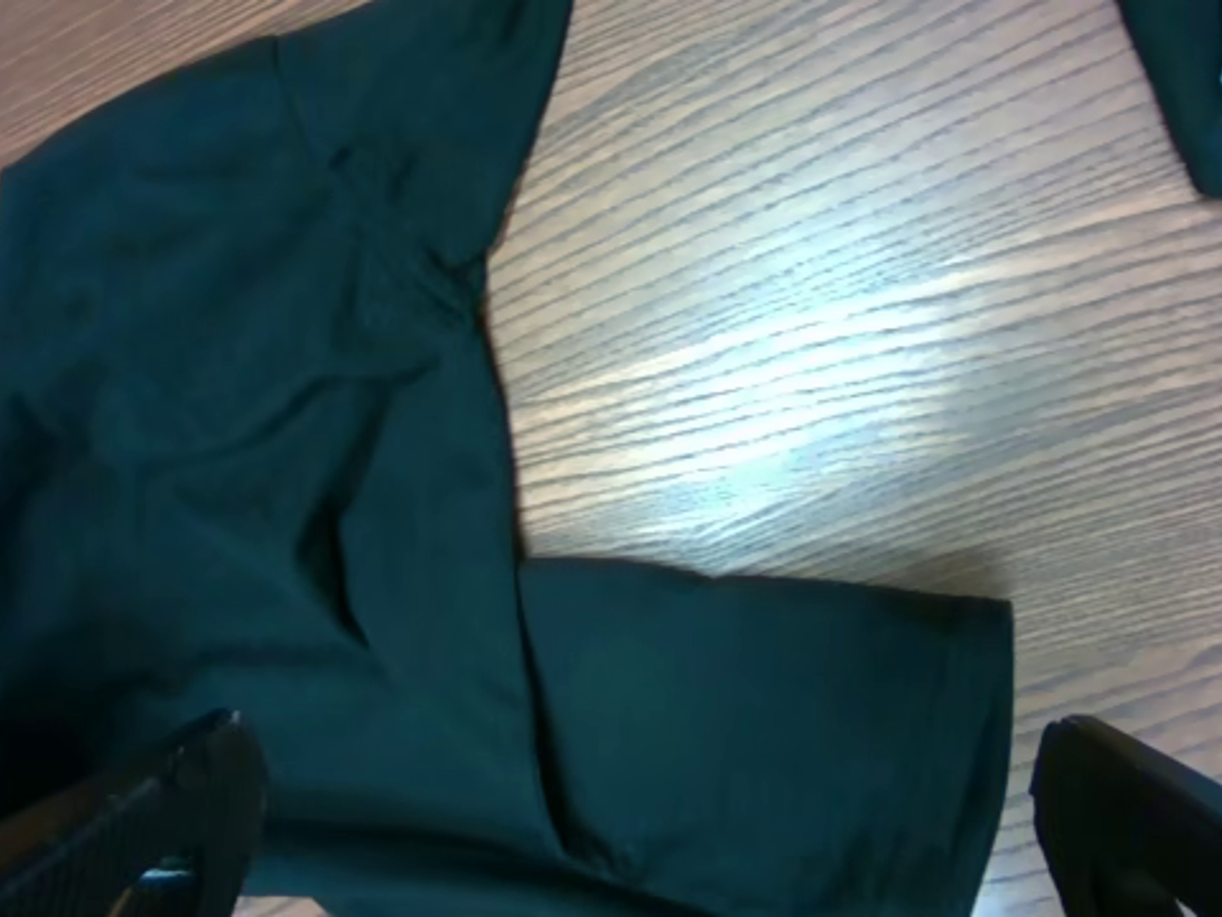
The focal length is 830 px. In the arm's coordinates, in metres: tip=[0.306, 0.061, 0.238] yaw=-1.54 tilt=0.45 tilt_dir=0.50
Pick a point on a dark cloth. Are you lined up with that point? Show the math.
Dark cloth: pixel (1218, 151)
Going straight down, the gripper lands at: (782, 525)
Offset right in the image ≈ 0.152 m
Offset up in the image ≈ 0.139 m
Image right, in the arm's axes = (cos(yaw), sin(yaw)) = (cos(-1.54), sin(-1.54)) = (0.031, -1.000)
Image up, in the arm's axes = (-sin(yaw), cos(yaw)) = (1.000, 0.031)
Move = offset right × image right + offset up × image up = 0.152 × (0.031, -1.000) + 0.139 × (1.000, 0.031) = (0.144, -0.148) m
Target = tip + move = (0.306, 0.061) + (0.144, -0.148) = (0.450, -0.087) m
Length of the move = √(0.144² + (-0.148)²) = 0.206 m
Lined up (within 0.02 m)? 0.206 ≥ 0.02, so no
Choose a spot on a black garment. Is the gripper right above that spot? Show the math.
Black garment: pixel (579, 737)
Going straight down, the gripper lands at: (782, 525)
Offset right in the image ≈ -0.085 m
Offset up in the image ≈ -0.093 m
Image right, in the arm's axes = (cos(yaw), sin(yaw)) = (cos(-1.54), sin(-1.54)) = (0.031, -1.000)
Image up, in the arm's axes = (-sin(yaw), cos(yaw)) = (1.000, 0.031)
Move = offset right × image right + offset up × image up = -0.085 × (0.031, -1.000) + (-0.093) × (1.000, 0.031) = (-0.096, 0.082) m
Target = tip + move = (0.306, 0.061) + (-0.096, 0.082) = (0.210, 0.143) m
Length of the move = √((-0.096)² + 0.082²) = 0.126 m
Lined up (within 0.02 m)? 0.126 ≥ 0.02, so no
